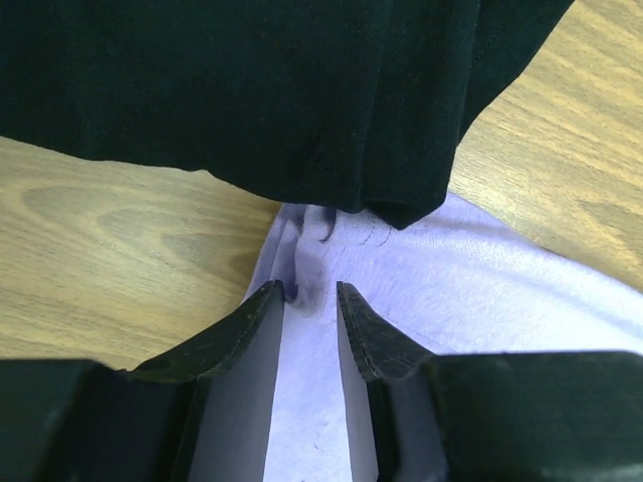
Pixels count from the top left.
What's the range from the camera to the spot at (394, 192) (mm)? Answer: 113 mm
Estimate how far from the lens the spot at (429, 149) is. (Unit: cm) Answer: 10.8 cm
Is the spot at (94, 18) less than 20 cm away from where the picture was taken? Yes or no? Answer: yes
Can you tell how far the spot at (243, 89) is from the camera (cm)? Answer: 10.0 cm
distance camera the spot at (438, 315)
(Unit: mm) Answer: 181 mm
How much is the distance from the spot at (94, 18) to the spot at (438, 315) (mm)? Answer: 163 mm
